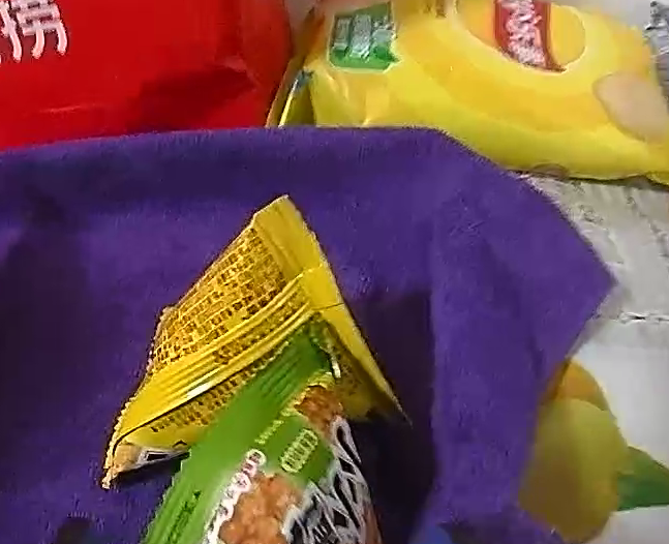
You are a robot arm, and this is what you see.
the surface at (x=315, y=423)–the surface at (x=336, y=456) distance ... 9 mm.
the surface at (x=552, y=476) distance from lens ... 170 mm.
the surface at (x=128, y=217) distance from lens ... 249 mm.
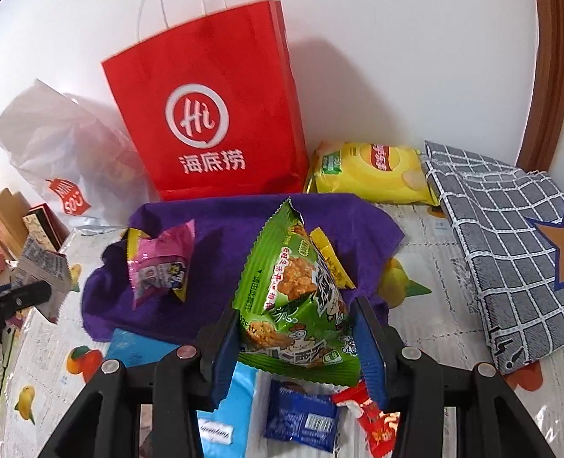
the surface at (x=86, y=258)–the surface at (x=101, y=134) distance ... 218 mm.
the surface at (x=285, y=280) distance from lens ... 96 mm.
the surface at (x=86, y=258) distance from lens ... 379 mm.
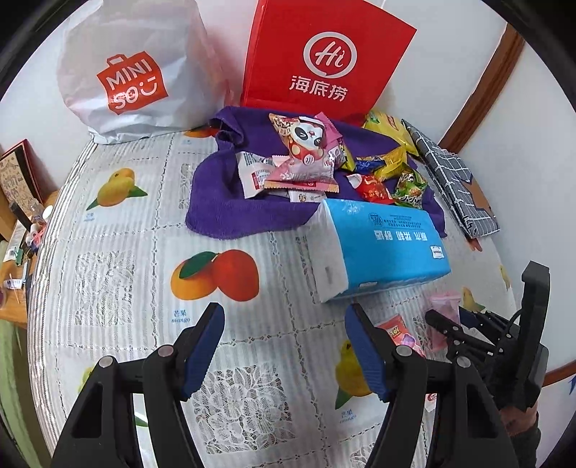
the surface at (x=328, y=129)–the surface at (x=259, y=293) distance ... 216 mm.
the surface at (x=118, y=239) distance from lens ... 186 mm.
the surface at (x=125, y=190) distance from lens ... 215 mm.
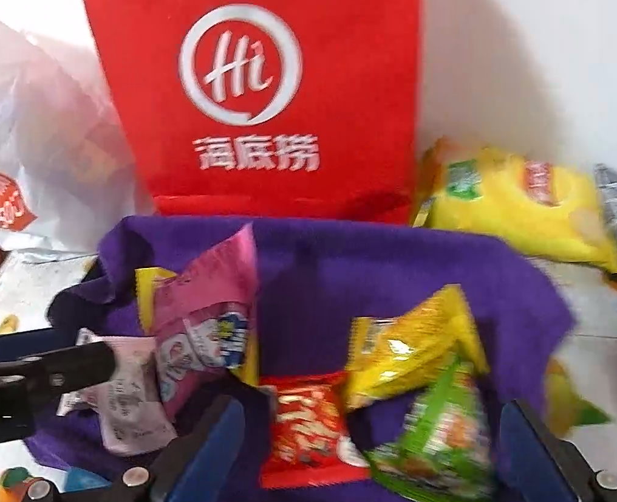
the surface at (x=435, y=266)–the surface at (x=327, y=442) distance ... 148 mm.
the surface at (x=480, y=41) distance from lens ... 275 mm.
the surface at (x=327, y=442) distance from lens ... 175 mm.
